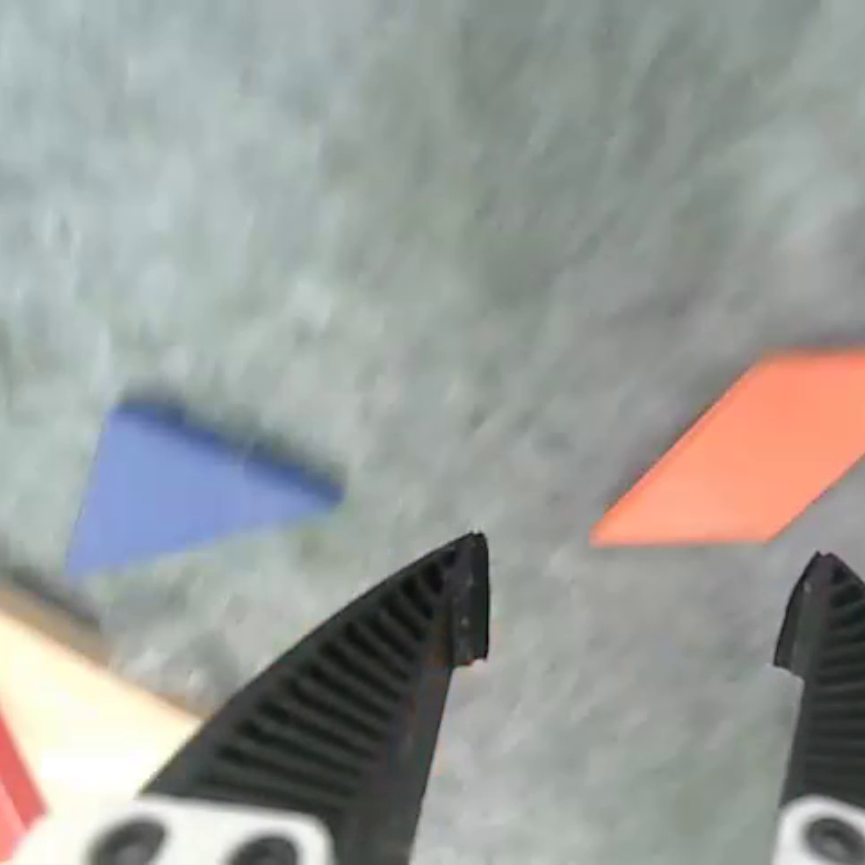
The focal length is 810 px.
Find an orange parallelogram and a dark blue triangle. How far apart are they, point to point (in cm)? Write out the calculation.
Orange parallelogram: at (783, 442), depth ≈ 15.3 cm
Dark blue triangle: at (181, 489), depth ≈ 16.6 cm
Difference across the image ≈ 11.9 cm
Depth difference = 16.6 - 15.3 = 1.3 cm
Distance = √(difference across the image² + depth difference²) = √(11.9² + 1.3²) = 12.0 cm
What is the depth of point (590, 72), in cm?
14.7
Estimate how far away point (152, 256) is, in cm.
16.3
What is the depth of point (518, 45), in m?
0.147
